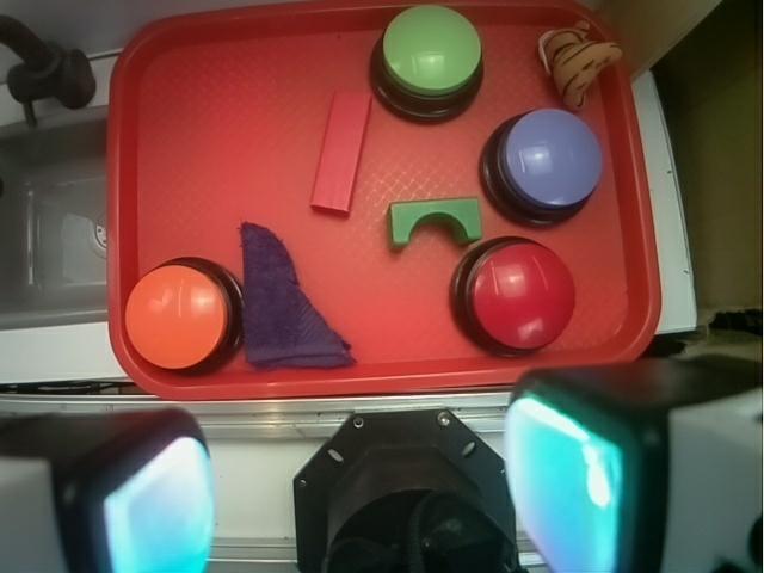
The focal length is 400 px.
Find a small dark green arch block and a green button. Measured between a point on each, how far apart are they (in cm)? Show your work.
Small dark green arch block: pixel (438, 217), depth ≈ 27.8 cm
Green button: pixel (431, 54), depth ≈ 27.6 cm
Gap in the image plane ≈ 11.8 cm
Depth gap = 27.8 - 27.6 = 0.2 cm
Straight-line distance = √(gap in the image plane² + depth gap²) = √(11.8² + 0.2²) = 11.8 cm
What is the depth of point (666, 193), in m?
0.312
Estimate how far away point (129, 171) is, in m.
0.294
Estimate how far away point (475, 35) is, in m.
0.277
